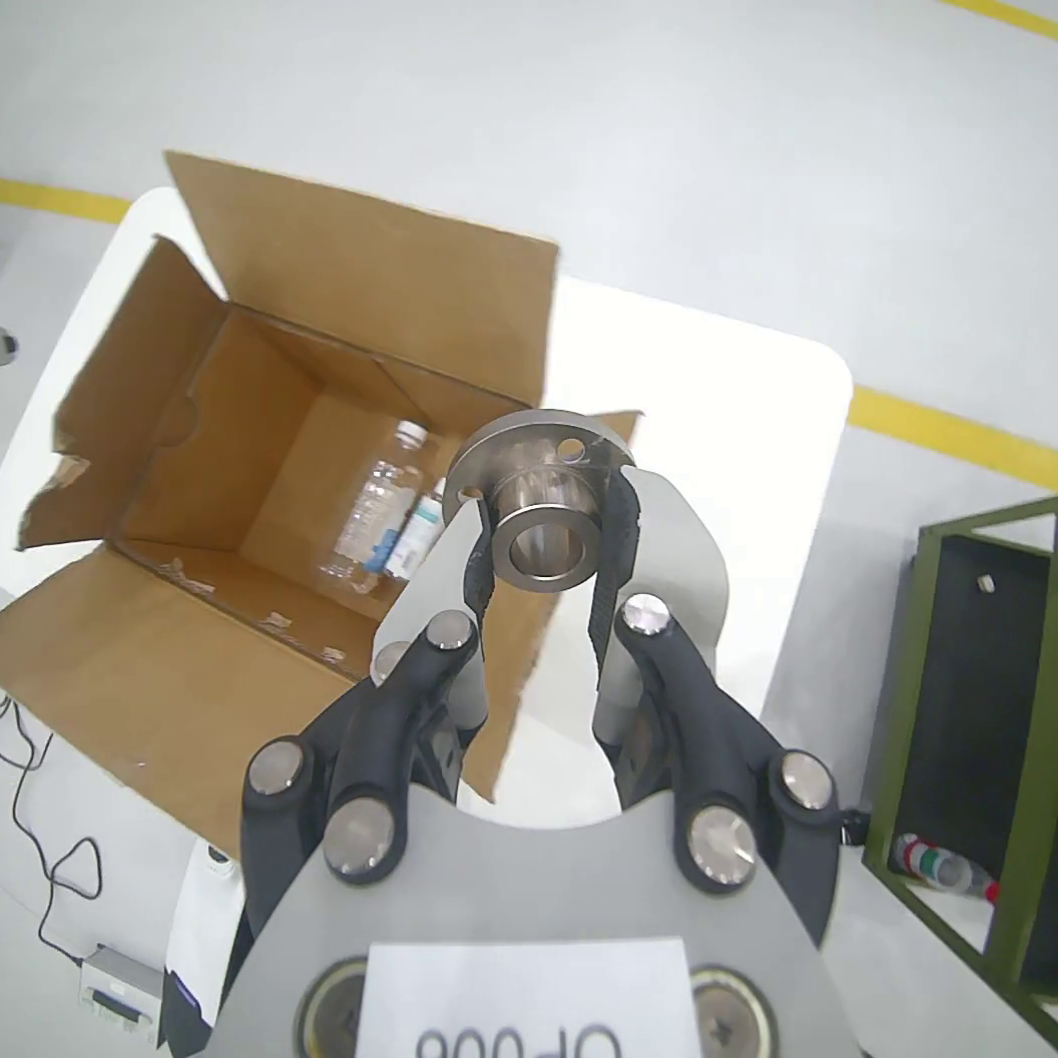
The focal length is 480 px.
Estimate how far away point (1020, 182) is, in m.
1.144
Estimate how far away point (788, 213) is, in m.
1.187
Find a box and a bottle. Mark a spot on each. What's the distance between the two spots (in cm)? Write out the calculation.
Box: at (215, 431), depth ≈ 43.9 cm
Bottle: at (390, 486), depth ≈ 48.0 cm
Gap in the image plane ≈ 16.0 cm
Depth gap = 48.0 - 43.9 = 4.1 cm
Straight-line distance = √(gap in the image plane² + depth gap²) = √(16.0² + 4.1²) = 16.5 cm
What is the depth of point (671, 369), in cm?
52.1
